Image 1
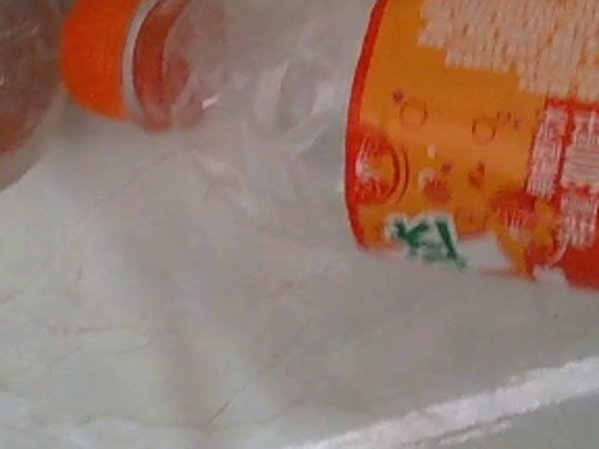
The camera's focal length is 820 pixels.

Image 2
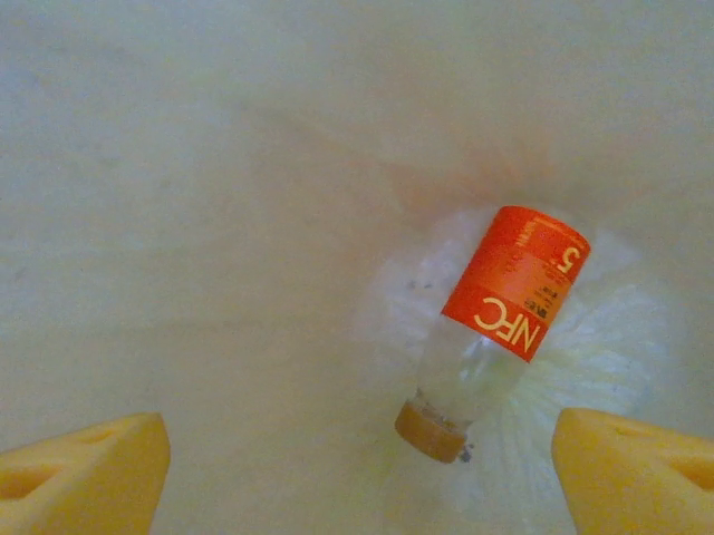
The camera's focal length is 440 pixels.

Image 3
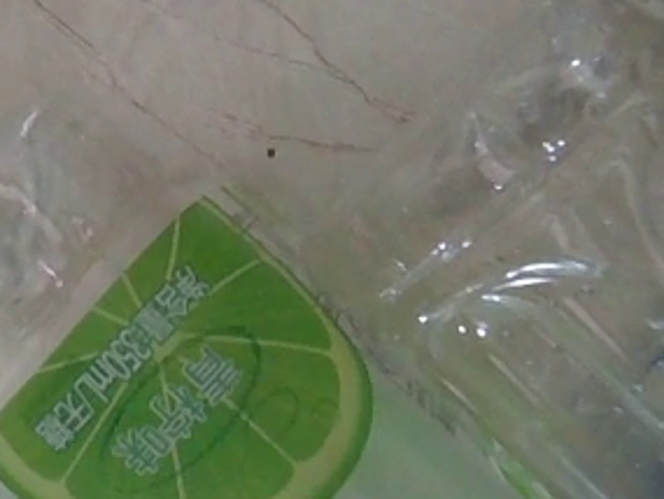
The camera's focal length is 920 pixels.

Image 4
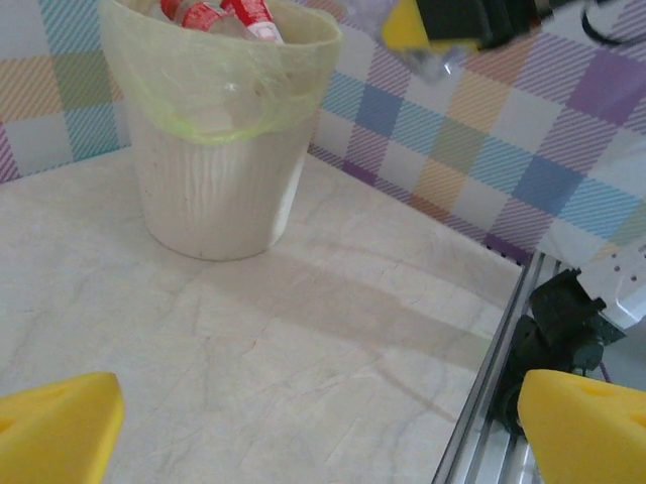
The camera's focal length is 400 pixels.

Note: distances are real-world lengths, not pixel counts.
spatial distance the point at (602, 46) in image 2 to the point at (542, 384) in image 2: 235 mm
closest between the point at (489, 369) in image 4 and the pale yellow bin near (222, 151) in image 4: The pale yellow bin near (222, 151) in image 4
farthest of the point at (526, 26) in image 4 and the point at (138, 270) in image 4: The point at (138, 270) in image 4
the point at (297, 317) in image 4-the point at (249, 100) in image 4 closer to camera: The point at (249, 100) in image 4
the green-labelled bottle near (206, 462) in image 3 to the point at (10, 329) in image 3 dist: 28 mm
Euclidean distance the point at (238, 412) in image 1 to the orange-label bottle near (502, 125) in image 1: 118 mm
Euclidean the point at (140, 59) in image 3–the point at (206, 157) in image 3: 20 mm
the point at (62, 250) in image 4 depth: 515 mm
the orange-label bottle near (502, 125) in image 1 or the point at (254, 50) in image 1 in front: The orange-label bottle near (502, 125) in image 1
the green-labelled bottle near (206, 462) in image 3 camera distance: 103 mm
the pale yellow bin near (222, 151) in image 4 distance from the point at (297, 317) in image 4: 225 mm
